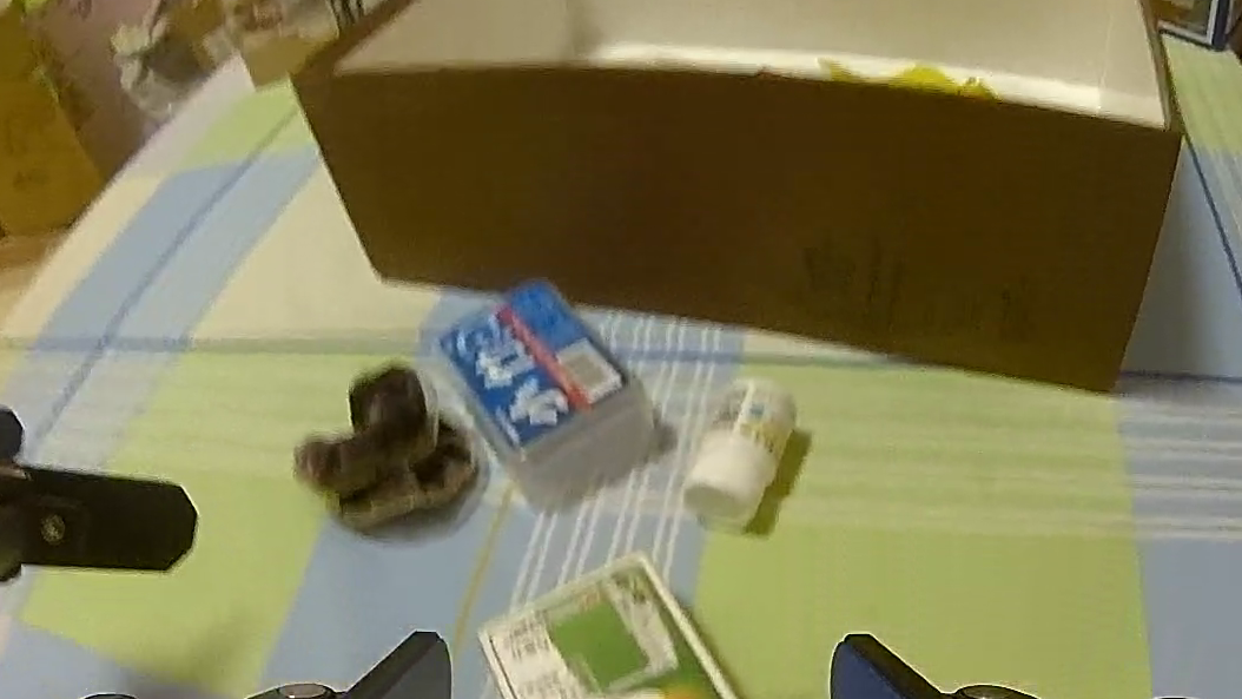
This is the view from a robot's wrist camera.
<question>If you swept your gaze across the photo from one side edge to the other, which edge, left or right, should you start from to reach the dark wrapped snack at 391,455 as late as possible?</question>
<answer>Right.</answer>
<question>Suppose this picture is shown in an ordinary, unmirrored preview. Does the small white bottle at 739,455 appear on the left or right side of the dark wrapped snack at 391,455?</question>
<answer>Right.</answer>
